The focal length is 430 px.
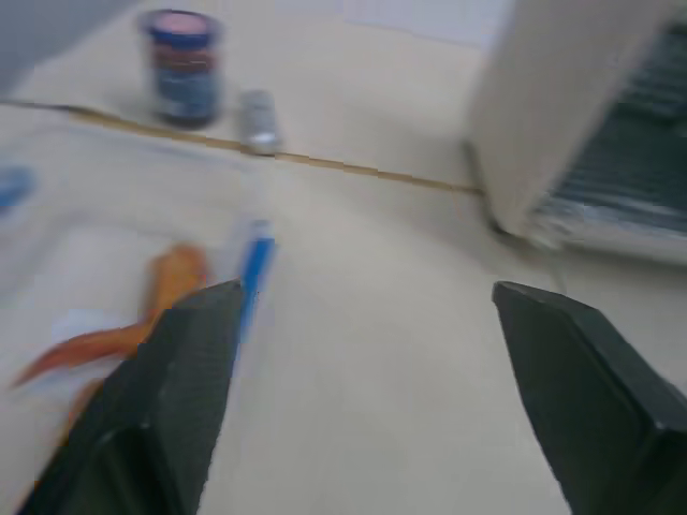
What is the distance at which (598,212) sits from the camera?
0.973ft

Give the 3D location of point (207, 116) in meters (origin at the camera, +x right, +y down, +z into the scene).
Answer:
(-0.116, -0.122, 0.360)

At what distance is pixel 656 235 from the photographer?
0.288 metres

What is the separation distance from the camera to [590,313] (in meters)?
0.075

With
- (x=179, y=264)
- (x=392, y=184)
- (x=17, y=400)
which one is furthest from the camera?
(x=392, y=184)

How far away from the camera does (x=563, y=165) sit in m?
0.264

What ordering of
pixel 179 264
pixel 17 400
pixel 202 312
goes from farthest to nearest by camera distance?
pixel 179 264 → pixel 17 400 → pixel 202 312

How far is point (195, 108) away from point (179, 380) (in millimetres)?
334

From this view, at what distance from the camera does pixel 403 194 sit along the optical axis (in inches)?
13.20

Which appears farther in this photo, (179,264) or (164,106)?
(164,106)

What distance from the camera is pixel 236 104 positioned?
379mm

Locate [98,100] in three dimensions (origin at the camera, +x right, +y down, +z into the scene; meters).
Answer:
(-0.204, -0.133, 0.348)

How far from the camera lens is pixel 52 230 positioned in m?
0.245

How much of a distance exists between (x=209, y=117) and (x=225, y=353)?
12.46 inches

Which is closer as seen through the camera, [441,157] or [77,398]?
[77,398]

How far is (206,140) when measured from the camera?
33.4 cm

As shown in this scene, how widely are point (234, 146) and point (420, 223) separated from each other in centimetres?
15.8

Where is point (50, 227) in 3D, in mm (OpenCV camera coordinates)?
(-172, -19, 246)

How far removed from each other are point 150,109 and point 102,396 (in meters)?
0.349

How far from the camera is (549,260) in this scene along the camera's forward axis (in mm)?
303

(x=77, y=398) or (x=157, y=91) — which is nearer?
(x=77, y=398)

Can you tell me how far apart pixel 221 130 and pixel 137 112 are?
7.1 cm
